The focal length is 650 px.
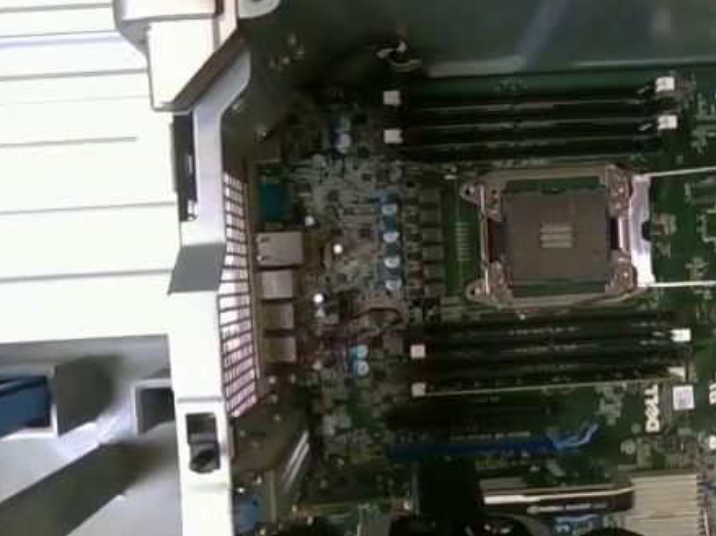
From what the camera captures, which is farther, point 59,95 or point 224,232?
point 59,95

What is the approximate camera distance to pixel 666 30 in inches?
11.95

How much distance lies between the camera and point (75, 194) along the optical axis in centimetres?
39.0

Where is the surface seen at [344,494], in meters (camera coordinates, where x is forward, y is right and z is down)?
(0.303, -0.006, 0.108)

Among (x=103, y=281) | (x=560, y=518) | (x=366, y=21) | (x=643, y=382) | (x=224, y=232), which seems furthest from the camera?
(x=103, y=281)

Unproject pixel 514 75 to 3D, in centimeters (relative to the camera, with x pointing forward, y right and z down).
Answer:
(35.2, 8.6, -10.5)

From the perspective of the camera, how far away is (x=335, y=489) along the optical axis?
0.312 meters

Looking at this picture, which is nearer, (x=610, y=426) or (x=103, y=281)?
(x=610, y=426)

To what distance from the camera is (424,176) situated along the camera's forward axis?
35.6 centimetres

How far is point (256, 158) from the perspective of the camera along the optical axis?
1.142ft

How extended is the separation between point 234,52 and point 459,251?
6.87 inches

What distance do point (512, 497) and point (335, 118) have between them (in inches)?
8.55

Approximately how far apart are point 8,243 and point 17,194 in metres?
0.029

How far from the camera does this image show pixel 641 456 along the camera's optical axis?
0.346 metres

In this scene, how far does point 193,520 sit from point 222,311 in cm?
8.0

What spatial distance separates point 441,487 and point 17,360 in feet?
1.084

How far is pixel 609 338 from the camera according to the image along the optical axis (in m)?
0.344

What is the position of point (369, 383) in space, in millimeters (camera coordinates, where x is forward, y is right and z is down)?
(356, 7, 64)

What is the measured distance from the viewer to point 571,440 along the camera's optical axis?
0.337 m

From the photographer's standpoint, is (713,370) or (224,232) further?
(713,370)

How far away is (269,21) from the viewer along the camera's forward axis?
0.223m

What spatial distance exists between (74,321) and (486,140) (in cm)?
26.1

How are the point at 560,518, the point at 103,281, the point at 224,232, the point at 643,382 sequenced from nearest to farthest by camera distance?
the point at 224,232 → the point at 560,518 → the point at 643,382 → the point at 103,281
